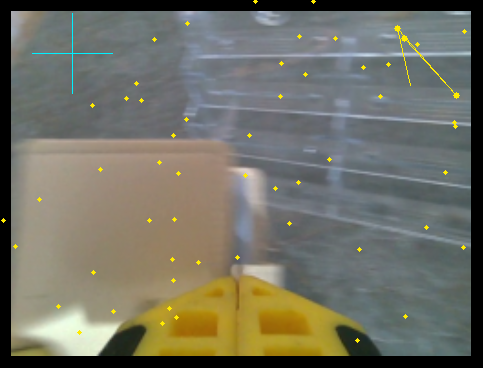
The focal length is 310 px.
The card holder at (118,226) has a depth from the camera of 8.5 centimeters.
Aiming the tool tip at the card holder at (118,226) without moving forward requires 3.4 centimeters to the left and 2.3 centimeters up.
